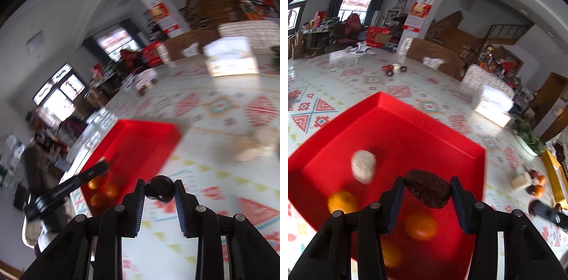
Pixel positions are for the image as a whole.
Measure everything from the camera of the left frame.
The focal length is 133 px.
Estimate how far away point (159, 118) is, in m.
0.343
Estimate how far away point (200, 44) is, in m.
0.619
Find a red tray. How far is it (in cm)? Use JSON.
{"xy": [147, 138], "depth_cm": 31.0}
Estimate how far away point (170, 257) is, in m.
0.133
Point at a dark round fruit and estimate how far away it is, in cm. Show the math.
Location: (160, 190)
Opposite edges: (156, 200), (165, 176)
Span in pixels = √((165 − 156)² + (200 − 176)²) = 26 px
Physical span ≈ 2.3 cm
Depth = focal length × physical span / span in pixels = 133 × 2.3 / 26 = 11.8 cm
